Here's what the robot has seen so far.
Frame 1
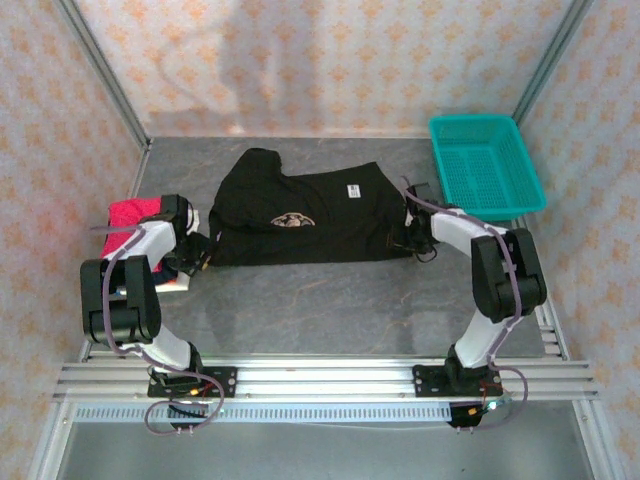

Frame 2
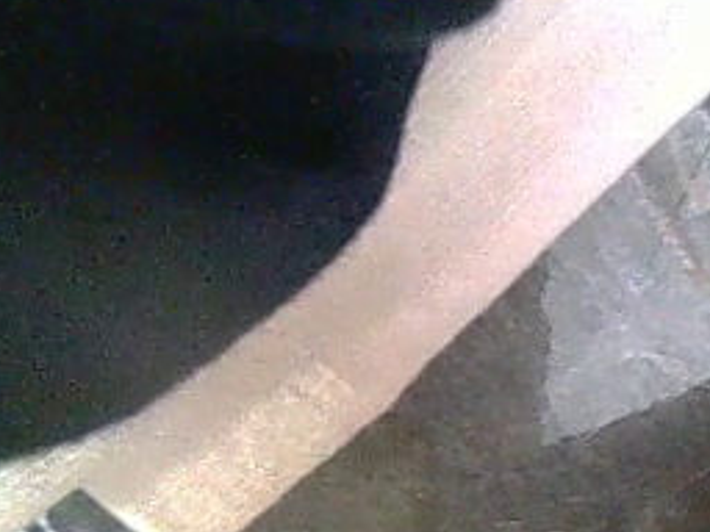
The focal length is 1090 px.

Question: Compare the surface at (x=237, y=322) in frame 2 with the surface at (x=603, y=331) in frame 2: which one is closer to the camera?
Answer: the surface at (x=237, y=322) in frame 2

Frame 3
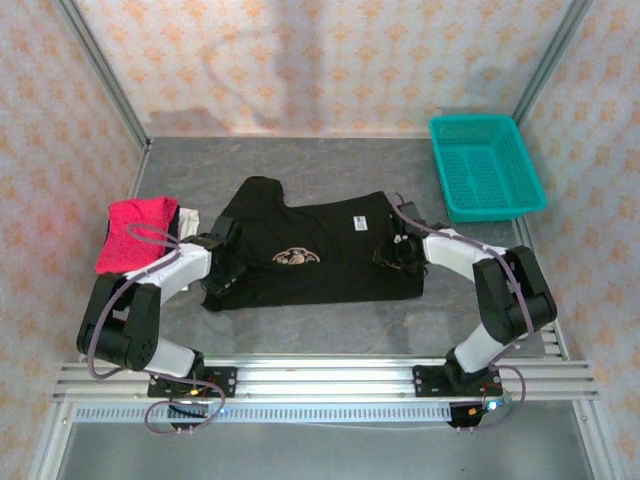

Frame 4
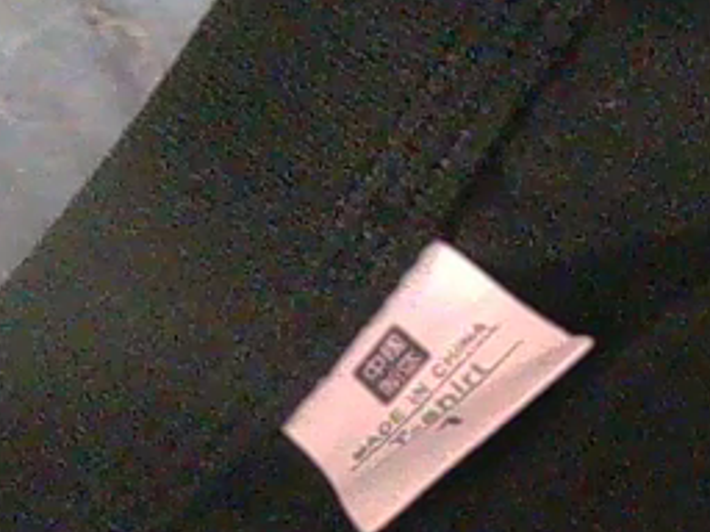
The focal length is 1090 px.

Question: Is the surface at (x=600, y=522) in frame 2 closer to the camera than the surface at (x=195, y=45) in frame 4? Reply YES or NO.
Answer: NO

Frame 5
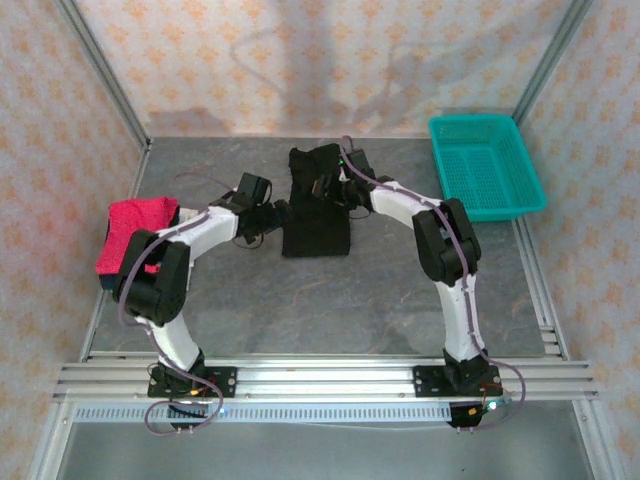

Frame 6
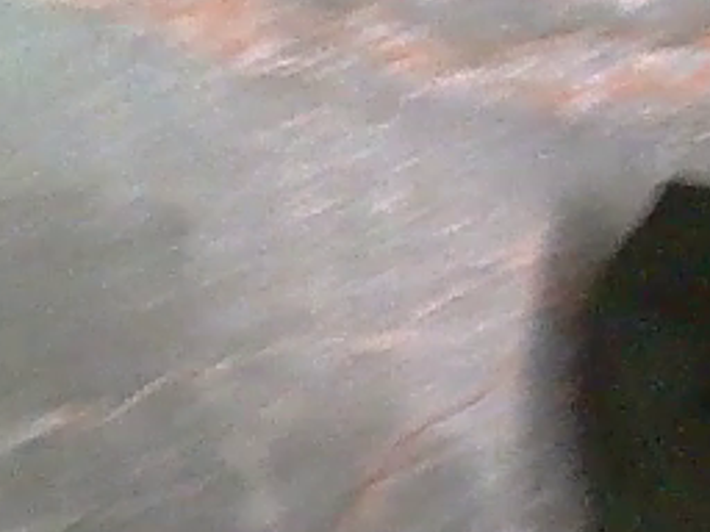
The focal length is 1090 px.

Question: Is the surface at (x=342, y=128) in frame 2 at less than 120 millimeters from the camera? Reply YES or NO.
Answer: YES

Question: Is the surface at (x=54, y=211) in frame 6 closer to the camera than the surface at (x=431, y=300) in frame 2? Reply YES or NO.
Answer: NO

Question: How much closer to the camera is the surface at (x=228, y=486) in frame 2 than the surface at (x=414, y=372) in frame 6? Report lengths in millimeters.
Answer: 55 millimeters

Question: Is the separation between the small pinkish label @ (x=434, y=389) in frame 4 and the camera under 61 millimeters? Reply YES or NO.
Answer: NO

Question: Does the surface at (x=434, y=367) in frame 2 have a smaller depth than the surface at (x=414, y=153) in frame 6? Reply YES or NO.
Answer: YES

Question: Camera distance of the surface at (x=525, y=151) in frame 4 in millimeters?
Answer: 84 millimeters

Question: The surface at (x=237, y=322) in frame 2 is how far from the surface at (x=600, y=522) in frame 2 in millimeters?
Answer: 49 millimeters

